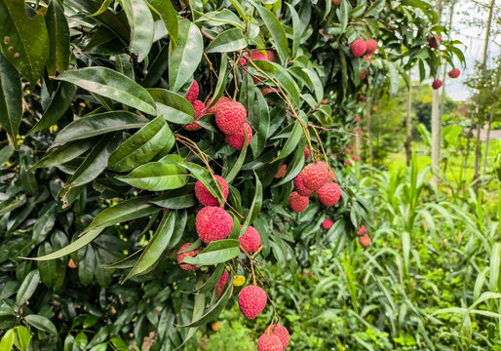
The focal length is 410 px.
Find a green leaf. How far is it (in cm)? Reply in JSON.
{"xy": [111, 87], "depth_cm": 34.6}
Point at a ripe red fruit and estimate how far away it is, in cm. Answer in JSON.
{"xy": [213, 223], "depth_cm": 37.8}
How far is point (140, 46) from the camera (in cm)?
30.3
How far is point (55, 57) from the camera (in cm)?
34.6
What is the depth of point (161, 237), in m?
0.382
